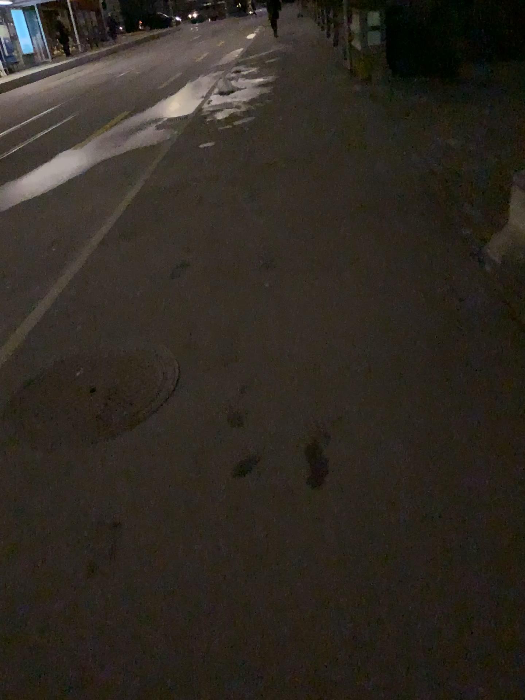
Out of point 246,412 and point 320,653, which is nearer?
point 320,653

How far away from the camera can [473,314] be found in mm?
2506

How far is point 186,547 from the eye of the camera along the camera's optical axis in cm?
167

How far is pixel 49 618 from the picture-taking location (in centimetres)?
154

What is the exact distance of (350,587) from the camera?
1471 mm

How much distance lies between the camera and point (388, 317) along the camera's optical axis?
2.61 m

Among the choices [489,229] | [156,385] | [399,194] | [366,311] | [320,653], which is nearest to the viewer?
[320,653]

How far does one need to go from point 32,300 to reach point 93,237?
3.23 ft

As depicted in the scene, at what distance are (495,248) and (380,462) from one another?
1.55 metres

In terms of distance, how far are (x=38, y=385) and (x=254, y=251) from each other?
1.55 m

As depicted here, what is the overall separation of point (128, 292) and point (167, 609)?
7.02ft

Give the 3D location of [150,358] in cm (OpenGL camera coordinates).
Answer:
(-51, -7, -264)

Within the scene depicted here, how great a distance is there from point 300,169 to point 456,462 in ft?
12.1

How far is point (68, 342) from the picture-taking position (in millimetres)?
2928

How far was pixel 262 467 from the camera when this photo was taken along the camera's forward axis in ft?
6.24

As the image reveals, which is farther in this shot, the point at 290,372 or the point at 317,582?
the point at 290,372

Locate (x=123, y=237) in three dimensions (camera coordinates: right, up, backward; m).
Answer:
(-1.00, 0.76, -4.20)

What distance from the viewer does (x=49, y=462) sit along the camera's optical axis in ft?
6.95

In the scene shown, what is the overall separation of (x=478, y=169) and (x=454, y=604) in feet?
11.9

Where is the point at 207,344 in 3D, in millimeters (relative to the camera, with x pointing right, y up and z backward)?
(-245, -10, -2656)

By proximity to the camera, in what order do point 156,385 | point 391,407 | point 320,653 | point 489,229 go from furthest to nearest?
1. point 489,229
2. point 156,385
3. point 391,407
4. point 320,653

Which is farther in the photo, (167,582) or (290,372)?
(290,372)

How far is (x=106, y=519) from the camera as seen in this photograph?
1.81 meters
